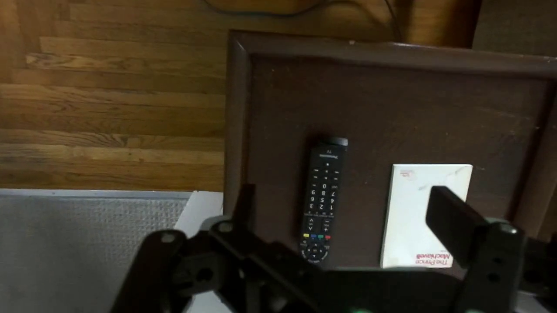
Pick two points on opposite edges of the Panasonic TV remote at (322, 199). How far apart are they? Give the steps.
True span ≈ 4.5 cm
Edge pixels: (305, 196), (335, 202)
Span in the image = √((335 − 305)² + (202 − 196)²) = 31 px
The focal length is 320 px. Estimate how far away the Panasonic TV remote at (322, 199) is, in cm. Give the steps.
Depth = focal length × true span ÷ span in the image = 320 × 4.5 ÷ 31 = 46.5 cm
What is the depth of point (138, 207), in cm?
122.3
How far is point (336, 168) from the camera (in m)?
0.448
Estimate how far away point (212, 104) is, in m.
1.122
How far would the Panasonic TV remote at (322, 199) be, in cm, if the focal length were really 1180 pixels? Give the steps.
Depth = focal length × true span ÷ span in the image = 1180 × 4.5 ÷ 31 = 171.3 cm
